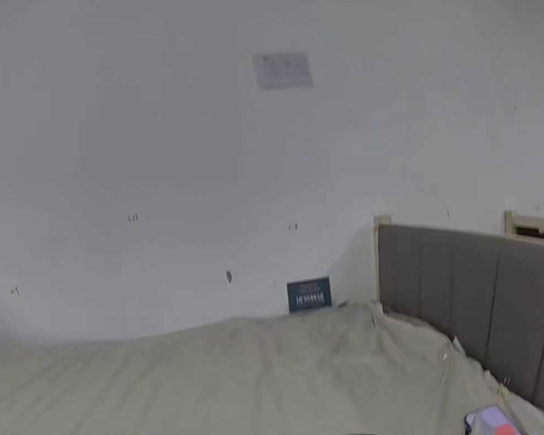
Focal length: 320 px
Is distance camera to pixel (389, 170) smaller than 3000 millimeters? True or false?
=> True
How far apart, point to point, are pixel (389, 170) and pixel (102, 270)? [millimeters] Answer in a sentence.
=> It's about 1256 millimeters.
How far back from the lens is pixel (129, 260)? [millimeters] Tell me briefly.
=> Somewhere near 1151 millimeters.
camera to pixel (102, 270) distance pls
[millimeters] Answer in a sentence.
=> That's 1133 millimeters.
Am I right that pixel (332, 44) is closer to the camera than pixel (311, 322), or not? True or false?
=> False
